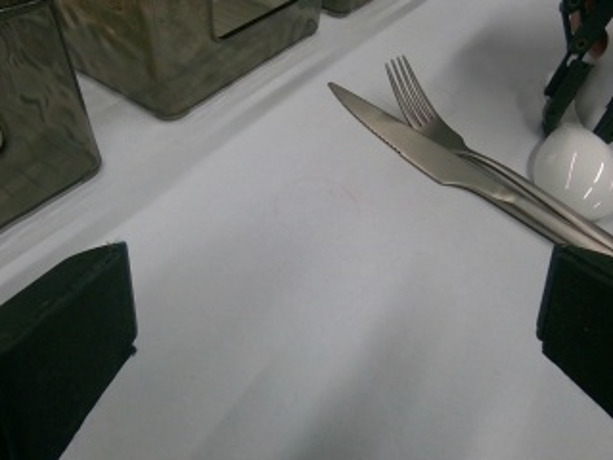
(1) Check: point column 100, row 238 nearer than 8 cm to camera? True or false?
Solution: false
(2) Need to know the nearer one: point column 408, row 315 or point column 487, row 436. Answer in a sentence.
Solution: The nearer one is point column 487, row 436.
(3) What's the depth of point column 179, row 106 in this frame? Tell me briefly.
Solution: Somewhere near 21.8 cm.
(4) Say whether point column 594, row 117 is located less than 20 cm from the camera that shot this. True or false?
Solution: false
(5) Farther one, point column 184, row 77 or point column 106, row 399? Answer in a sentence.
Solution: I think point column 184, row 77.
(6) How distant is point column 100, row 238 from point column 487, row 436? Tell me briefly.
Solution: 16.3 cm
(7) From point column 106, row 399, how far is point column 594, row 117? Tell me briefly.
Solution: Best guess: 31.2 cm.
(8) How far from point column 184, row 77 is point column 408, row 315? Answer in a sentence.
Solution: They're about 15.9 cm apart.
